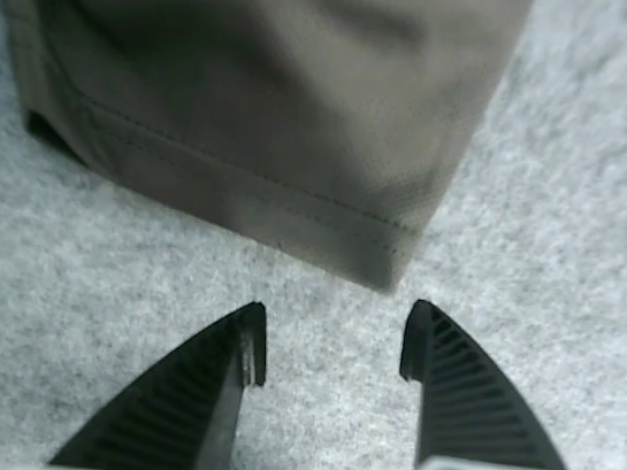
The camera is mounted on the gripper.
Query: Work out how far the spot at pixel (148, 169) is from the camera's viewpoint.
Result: Somewhere near 0.146 m.
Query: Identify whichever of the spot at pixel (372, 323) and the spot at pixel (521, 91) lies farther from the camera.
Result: The spot at pixel (372, 323), I'd say.
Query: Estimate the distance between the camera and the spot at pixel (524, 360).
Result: 0.155 m or so.
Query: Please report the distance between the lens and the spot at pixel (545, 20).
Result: 0.124 m, roughly.
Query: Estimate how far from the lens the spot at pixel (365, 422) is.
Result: Roughly 0.163 m from the viewpoint.
